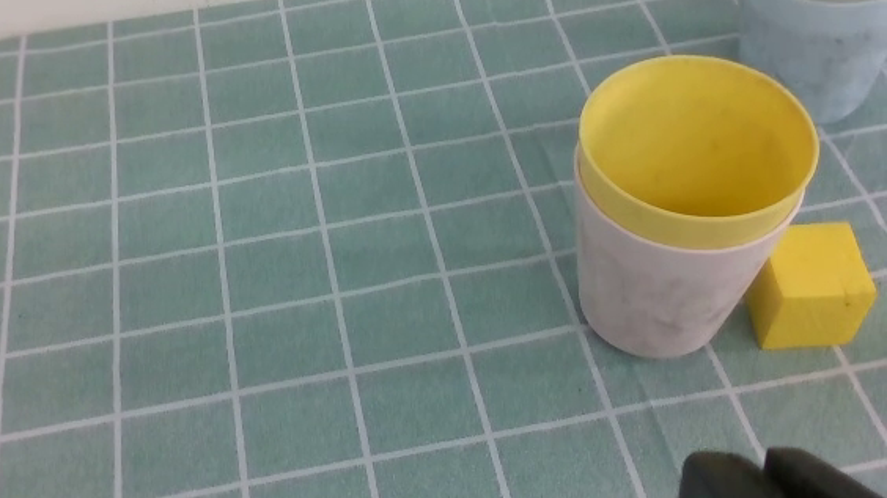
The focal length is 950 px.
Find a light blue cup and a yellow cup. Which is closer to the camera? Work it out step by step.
Light blue cup: at (821, 49), depth ≈ 42.8 cm
Yellow cup: at (695, 146), depth ≈ 36.9 cm
Depths: 36.9 < 42.8
Closer: yellow cup
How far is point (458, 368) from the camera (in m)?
0.399
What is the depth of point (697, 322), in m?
0.365
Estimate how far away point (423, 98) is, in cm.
50.8
